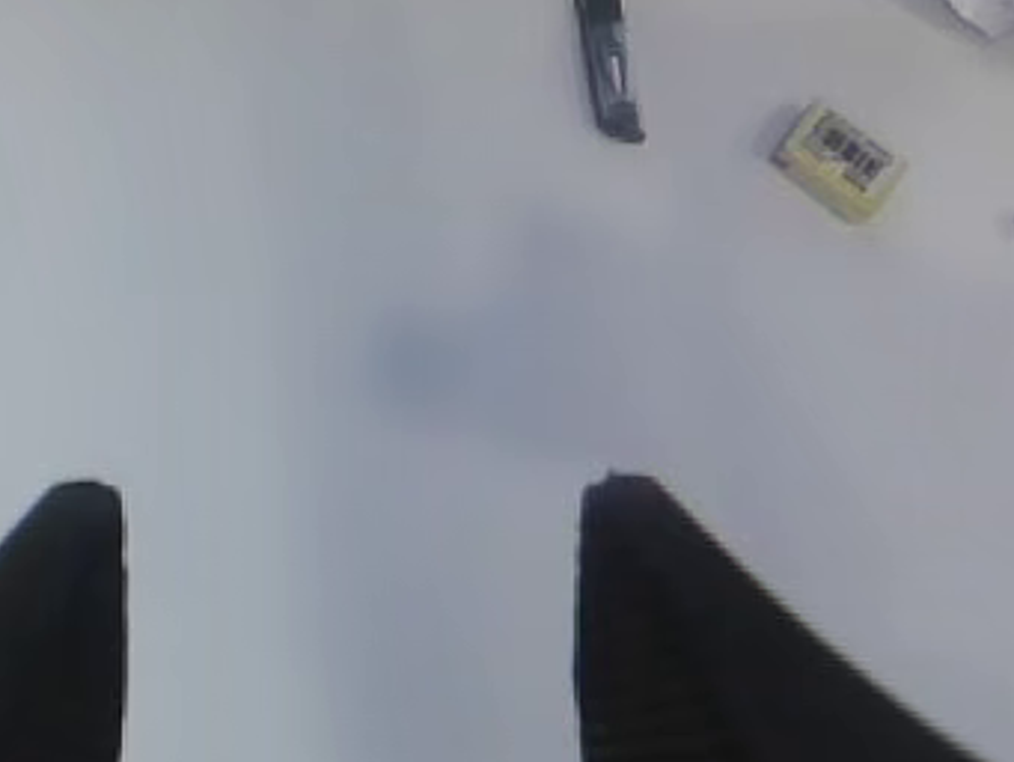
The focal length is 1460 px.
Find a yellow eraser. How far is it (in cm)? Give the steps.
Position in the image: (848, 174)
Opposite edges: (792, 132), (887, 199)
Size in pixels = √((887 - 792)² + (199 - 132)²) = 116 px
Real size ≈ 3.2 cm
Depth = focal length × real size / size in pixels = 1460 × 3.2 / 116 = 40.3 cm
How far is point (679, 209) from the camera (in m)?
0.423
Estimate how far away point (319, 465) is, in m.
0.386
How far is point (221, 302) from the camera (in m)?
0.397
